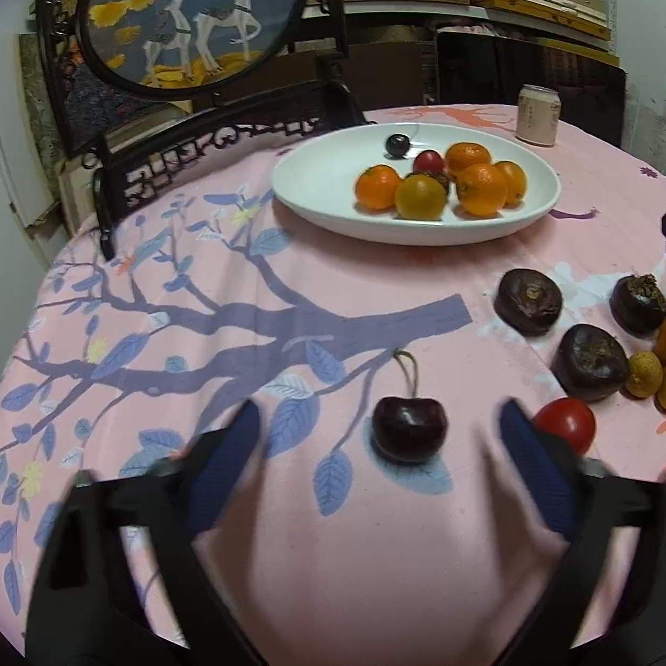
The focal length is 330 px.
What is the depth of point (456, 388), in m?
0.149
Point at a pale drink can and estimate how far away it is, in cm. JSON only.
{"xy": [540, 105], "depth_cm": 35.7}
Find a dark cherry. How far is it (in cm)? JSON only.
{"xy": [410, 428], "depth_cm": 11.6}
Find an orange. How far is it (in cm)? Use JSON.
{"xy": [481, 186], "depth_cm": 21.8}
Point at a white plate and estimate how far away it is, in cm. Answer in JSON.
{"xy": [315, 179], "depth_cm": 29.4}
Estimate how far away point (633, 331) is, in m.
0.161
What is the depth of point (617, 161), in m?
0.363
